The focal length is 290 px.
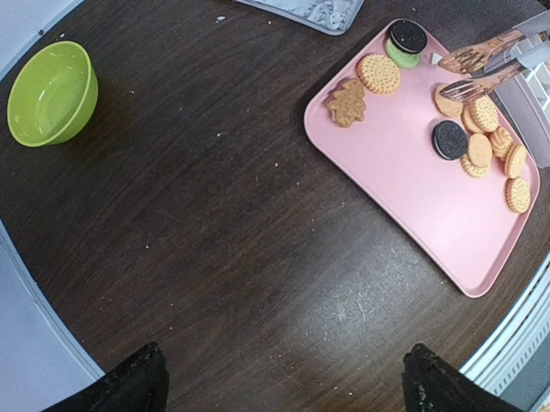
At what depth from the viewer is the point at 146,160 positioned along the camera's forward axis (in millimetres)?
262

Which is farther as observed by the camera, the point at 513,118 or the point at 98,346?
the point at 513,118

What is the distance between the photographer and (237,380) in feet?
0.89

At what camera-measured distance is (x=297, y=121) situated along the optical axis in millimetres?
278

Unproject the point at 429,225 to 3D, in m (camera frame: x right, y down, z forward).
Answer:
(0.161, 0.011, 0.289)

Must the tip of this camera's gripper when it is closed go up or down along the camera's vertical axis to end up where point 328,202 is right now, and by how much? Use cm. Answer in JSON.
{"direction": "up", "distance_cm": 6.5}

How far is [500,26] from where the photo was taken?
311 mm

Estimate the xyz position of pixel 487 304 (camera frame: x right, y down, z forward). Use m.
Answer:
(0.271, 0.118, 0.303)

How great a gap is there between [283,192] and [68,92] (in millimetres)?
271

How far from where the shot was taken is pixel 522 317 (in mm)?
312

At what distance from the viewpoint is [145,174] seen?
26.2 centimetres

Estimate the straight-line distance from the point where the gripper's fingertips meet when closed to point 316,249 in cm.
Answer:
19.0

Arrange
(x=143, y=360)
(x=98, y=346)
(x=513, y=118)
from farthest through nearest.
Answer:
(x=513, y=118) > (x=98, y=346) > (x=143, y=360)

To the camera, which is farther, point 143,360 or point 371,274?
point 371,274

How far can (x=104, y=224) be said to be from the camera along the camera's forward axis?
0.846ft

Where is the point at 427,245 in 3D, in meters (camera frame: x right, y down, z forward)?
(0.159, 0.034, 0.289)

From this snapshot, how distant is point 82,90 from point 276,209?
0.25 meters

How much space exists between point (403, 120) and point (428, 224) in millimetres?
117

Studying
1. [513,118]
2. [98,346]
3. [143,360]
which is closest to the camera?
[143,360]

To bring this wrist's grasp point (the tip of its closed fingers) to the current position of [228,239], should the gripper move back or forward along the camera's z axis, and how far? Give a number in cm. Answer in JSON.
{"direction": "forward", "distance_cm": 17.8}

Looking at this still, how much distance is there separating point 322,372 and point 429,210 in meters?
0.21

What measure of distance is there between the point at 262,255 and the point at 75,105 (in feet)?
0.86

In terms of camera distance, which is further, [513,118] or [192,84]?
[513,118]

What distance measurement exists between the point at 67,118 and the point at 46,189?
8.3cm

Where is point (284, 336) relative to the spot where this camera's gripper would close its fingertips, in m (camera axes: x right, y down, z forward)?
(0.002, 0.070, 0.183)

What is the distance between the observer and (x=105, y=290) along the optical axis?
25.7 cm

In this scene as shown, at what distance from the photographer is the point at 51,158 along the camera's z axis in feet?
0.82
